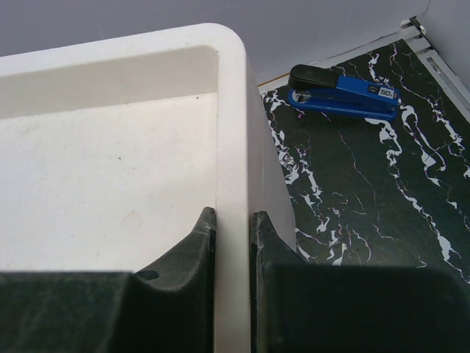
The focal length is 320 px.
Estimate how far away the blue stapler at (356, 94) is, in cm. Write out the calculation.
Actual span: about 14.8 cm
Opposite edges: (288, 85), (398, 100)
Span in pixels = sqrt((398 - 288)^2 + (100 - 85)^2) = 111 px
Distance from the camera = focal length * actual span / span in pixels = 320 * 14.8 / 111 = 42.7 cm
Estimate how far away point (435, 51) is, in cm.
48.8
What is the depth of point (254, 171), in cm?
14.6
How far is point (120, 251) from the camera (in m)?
0.17
